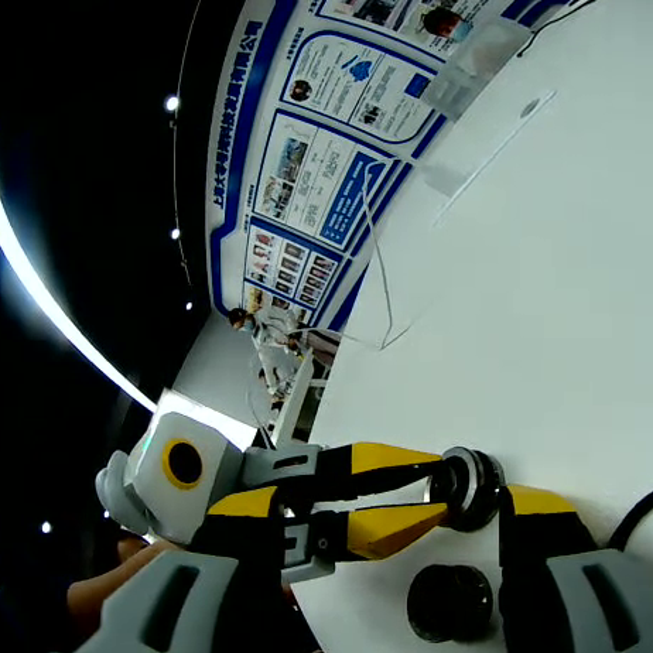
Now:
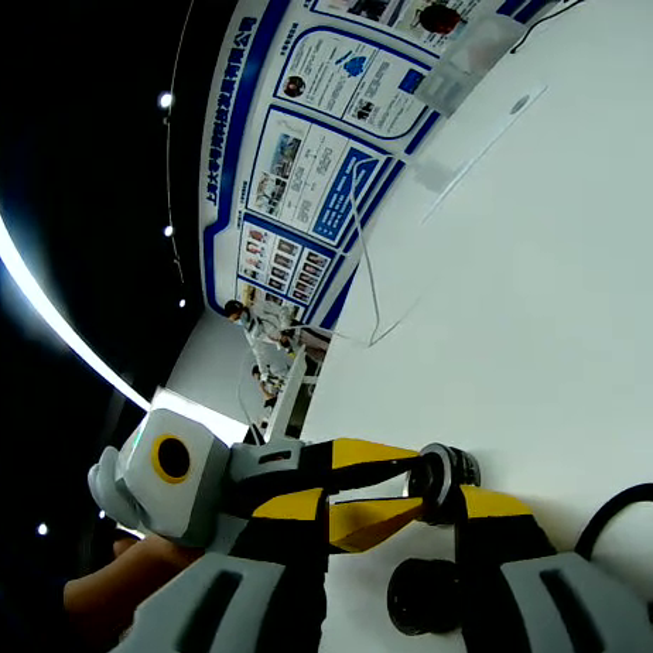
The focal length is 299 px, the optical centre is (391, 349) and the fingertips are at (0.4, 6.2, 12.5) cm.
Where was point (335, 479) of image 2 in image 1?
[354, 484]
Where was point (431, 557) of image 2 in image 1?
[454, 563]
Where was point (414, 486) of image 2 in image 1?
[436, 491]
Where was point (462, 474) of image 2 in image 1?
[487, 478]
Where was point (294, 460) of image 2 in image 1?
[311, 464]
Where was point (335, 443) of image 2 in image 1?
[354, 447]
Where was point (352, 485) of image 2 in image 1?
[372, 490]
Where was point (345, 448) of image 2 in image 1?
[365, 452]
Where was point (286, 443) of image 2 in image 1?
[301, 447]
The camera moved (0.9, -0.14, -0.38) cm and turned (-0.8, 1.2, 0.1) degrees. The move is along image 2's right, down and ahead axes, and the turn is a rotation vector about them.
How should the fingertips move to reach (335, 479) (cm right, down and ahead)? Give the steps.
Same point in image 1: (354, 484)
Lens distortion: too large to triangulate
Depth ≈ 14.9 cm
Right of the camera ≈ -3.0 cm
Down from the camera ≈ 7.0 cm
From the fingertips = (right, down, depth) − fingertips = (-3.0, 7.0, 14.9) − (0.4, 6.2, 12.5) = (-3.4, 0.8, 2.4) cm
Would the fingertips close on that exact spot? no
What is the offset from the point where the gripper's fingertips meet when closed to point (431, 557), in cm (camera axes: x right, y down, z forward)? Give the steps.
Same point in image 1: (454, 563)
Lens distortion: too large to triangulate
Depth ≈ 13.1 cm
Right of the camera ≈ 2.2 cm
Down from the camera ≈ 11.1 cm
From the fingertips = (right, down, depth) − fingertips = (2.2, 11.1, 13.1) − (0.4, 6.2, 12.5) = (1.8, 4.9, 0.6) cm
Would the fingertips close on that exact spot? no
